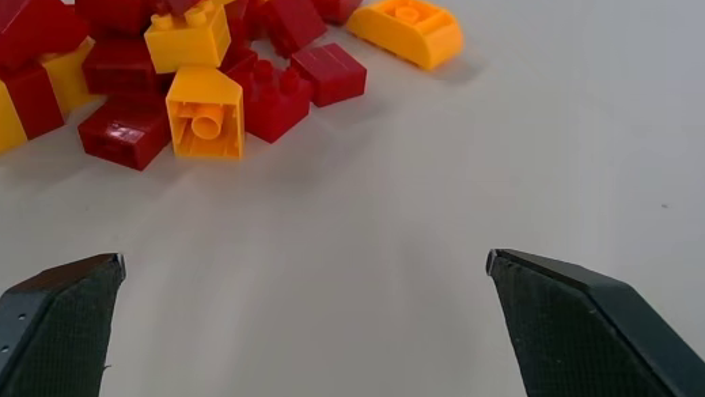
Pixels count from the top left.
[request] What's the end-to-end length of the block at 420,31, in mm?
[reply] Maybe 55 mm.
[request] How far away from the viewer does the block at 420,31 sit, in mm?
[reply] The depth is 269 mm.
